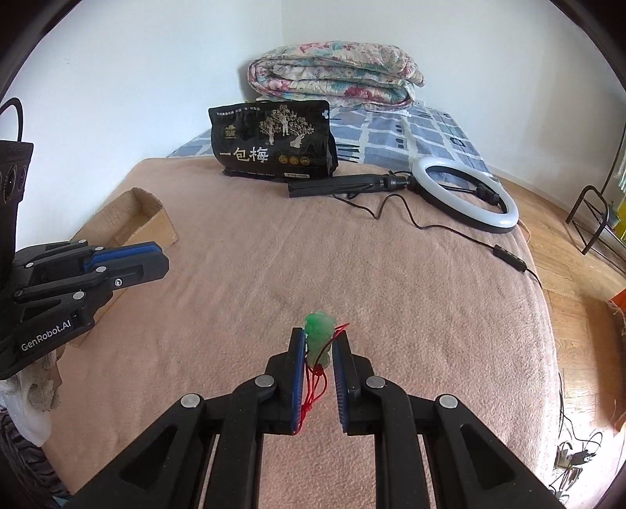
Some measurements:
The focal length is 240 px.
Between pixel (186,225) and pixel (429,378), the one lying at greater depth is pixel (186,225).
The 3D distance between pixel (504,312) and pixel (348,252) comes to 23 centimetres.
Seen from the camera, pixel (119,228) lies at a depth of 35 centimetres.
